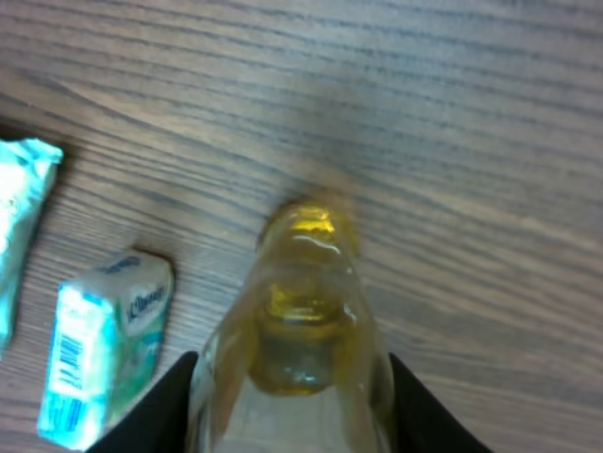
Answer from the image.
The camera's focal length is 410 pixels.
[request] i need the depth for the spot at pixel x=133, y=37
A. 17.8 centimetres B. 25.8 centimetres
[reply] A
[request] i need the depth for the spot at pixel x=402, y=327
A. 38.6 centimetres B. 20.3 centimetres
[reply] B
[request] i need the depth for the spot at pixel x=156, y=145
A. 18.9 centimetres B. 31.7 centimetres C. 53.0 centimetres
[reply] A
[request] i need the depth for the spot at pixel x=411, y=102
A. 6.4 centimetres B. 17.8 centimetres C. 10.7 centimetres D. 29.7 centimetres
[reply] B
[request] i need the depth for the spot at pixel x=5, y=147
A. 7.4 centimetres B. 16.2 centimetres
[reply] B
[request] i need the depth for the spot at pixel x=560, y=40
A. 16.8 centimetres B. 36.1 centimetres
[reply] A
